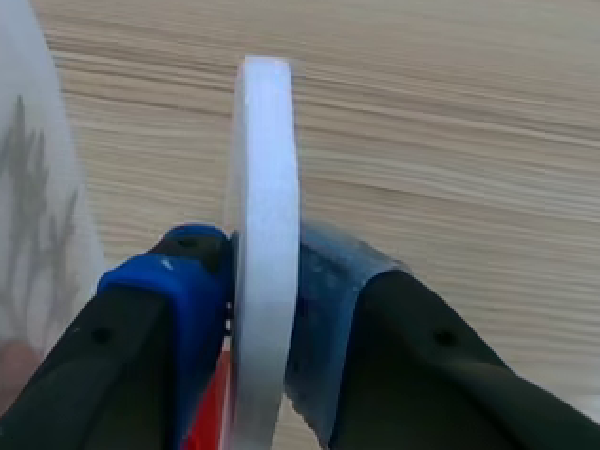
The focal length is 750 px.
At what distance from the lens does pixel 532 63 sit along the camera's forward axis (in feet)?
0.91

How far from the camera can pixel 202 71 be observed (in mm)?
263

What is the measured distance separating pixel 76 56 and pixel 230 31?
5.7 centimetres

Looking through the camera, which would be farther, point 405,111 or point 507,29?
point 507,29

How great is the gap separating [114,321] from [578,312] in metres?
0.15

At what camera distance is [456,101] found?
26.4cm

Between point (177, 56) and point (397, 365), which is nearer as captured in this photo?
point (397, 365)

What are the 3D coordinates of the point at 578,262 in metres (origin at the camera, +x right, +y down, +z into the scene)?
(0.081, 0.011, 0.232)

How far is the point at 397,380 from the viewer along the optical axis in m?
0.11

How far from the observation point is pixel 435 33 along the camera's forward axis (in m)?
0.28

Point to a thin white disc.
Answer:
[261,162]

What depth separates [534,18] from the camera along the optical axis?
29.1 cm

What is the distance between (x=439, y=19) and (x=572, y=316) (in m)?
0.12

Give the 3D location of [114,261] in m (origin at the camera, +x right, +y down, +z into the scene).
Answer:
(-0.055, 0.011, 0.218)

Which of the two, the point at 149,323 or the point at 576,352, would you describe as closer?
the point at 149,323

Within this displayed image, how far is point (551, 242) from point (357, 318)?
13.0cm

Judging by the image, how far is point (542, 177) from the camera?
249 millimetres

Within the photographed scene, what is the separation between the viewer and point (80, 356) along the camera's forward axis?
0.10 meters
